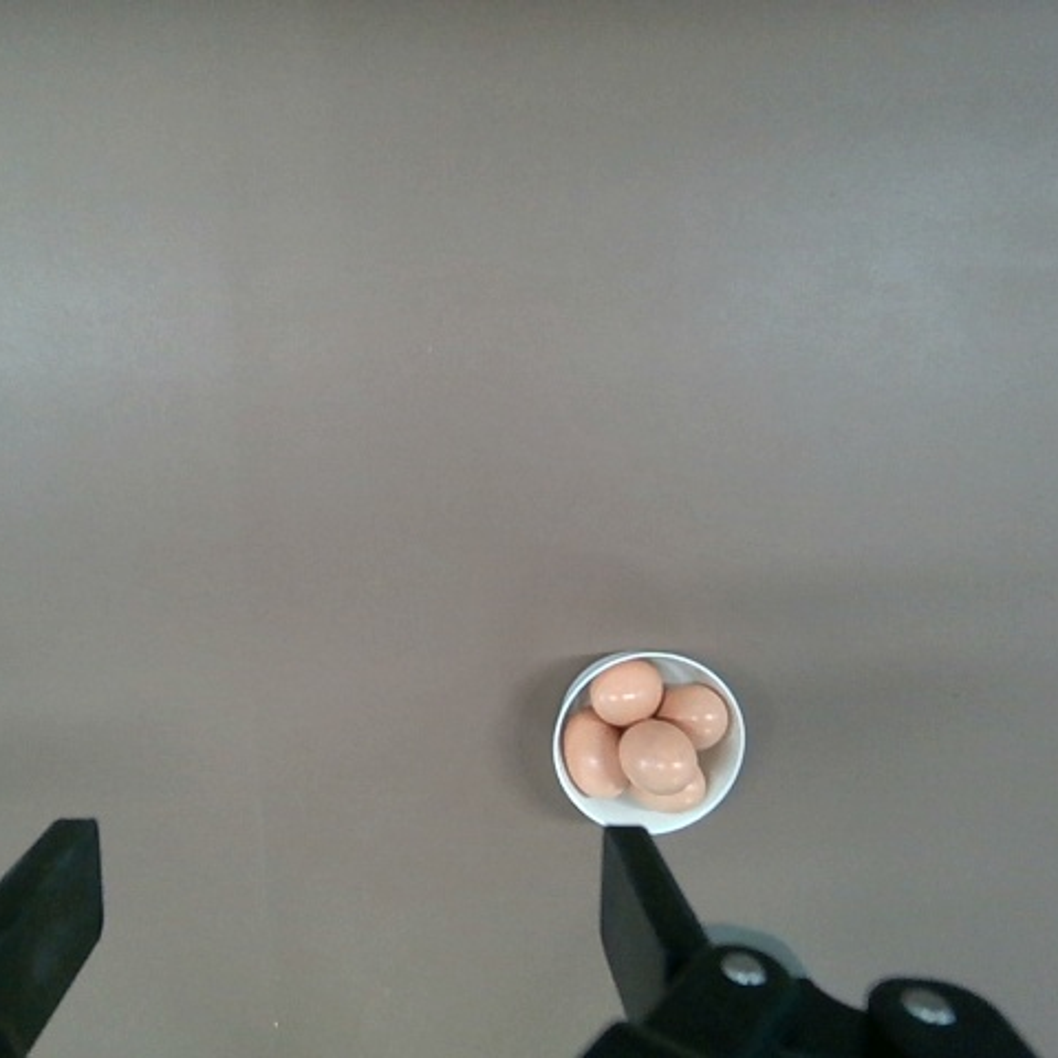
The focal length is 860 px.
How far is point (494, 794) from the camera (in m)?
0.57
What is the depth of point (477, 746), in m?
0.57
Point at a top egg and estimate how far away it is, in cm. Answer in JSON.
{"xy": [627, 693], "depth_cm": 51.6}
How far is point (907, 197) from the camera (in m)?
0.52
